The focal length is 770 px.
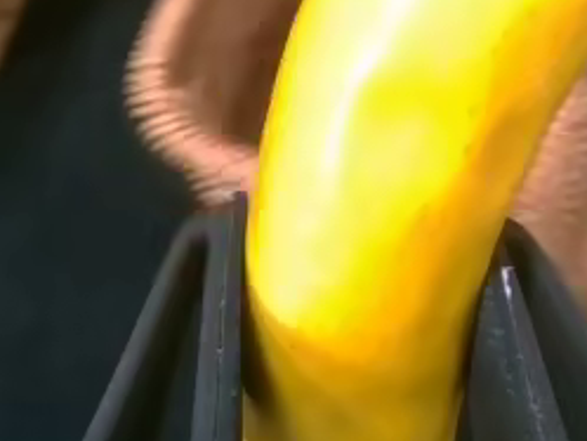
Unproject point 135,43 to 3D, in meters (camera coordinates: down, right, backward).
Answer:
(-0.062, -0.056, -0.274)

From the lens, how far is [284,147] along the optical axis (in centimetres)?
9.1

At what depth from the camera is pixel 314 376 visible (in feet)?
0.312

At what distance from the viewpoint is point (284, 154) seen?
0.091 meters

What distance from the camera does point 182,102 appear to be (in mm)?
199

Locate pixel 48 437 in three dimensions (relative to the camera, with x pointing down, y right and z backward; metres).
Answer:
(0.072, -0.082, -0.251)

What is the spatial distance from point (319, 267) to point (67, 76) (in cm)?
20.9

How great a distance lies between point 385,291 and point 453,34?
0.030 meters

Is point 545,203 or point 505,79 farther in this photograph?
point 545,203

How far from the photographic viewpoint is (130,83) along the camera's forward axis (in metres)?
0.271

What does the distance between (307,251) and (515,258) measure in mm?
32

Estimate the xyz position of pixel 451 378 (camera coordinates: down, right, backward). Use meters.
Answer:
(0.021, 0.021, -0.102)

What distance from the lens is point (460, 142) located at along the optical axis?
8.5cm

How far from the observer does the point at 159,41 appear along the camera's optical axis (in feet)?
0.651

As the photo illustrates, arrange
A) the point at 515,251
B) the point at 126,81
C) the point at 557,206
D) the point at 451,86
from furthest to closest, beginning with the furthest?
the point at 126,81, the point at 557,206, the point at 515,251, the point at 451,86

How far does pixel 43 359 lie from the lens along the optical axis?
0.834 ft

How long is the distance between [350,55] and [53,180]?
0.202 m

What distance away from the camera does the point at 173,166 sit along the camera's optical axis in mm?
264

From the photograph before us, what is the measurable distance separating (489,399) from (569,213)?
0.163 metres

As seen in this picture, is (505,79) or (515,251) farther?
(515,251)

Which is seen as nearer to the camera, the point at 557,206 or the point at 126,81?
the point at 557,206

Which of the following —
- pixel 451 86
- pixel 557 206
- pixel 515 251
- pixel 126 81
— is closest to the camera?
pixel 451 86
